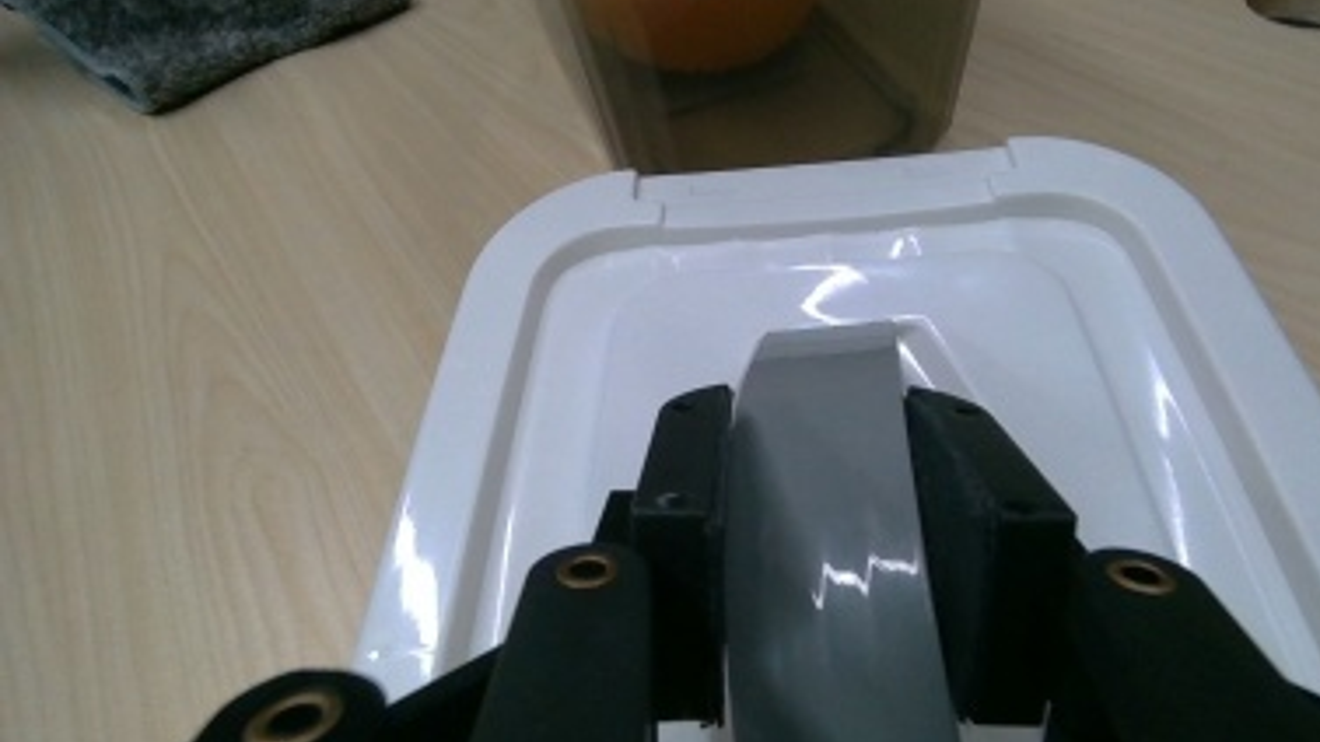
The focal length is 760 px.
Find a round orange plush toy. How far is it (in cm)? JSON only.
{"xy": [677, 29], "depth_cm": 21.1}
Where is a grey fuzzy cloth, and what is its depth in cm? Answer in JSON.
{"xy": [162, 33], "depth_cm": 37.0}
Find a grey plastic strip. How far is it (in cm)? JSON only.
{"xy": [838, 684], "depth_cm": 6.9}
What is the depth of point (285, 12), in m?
0.383
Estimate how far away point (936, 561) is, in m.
0.082
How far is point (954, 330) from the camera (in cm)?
15.5
